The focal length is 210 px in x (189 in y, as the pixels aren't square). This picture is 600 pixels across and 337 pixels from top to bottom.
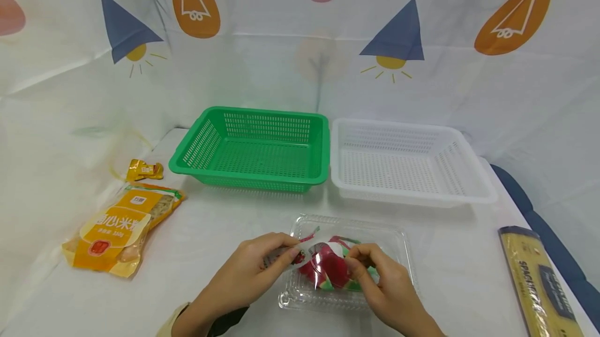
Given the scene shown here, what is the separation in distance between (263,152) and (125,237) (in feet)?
1.252

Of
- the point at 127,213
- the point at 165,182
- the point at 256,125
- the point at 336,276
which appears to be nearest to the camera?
the point at 336,276

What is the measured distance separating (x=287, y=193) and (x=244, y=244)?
0.298m

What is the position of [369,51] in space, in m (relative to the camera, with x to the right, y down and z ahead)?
(0.152, -0.289, 0.471)

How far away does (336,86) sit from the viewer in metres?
0.546

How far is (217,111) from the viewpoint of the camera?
60.2cm

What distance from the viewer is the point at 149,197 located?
48.8 cm

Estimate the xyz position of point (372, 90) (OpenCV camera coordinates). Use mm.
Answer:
(181, -221, 537)

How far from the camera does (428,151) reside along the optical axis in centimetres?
63.2

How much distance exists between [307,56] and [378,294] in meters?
0.520

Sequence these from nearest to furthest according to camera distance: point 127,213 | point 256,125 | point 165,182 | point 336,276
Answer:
point 336,276
point 127,213
point 165,182
point 256,125

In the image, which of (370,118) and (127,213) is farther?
(370,118)

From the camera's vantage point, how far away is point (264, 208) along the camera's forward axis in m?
0.513

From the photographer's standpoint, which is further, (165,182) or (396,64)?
(165,182)

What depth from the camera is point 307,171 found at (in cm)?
58.1

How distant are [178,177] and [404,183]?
60.6cm

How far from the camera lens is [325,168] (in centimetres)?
48.0

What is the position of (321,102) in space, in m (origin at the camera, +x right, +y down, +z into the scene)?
(0.057, -0.205, 0.583)

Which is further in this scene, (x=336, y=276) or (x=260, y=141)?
(x=260, y=141)

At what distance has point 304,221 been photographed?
407 mm

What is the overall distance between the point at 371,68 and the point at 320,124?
190 millimetres

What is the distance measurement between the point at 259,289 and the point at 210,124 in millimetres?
509

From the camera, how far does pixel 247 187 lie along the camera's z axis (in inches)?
21.90
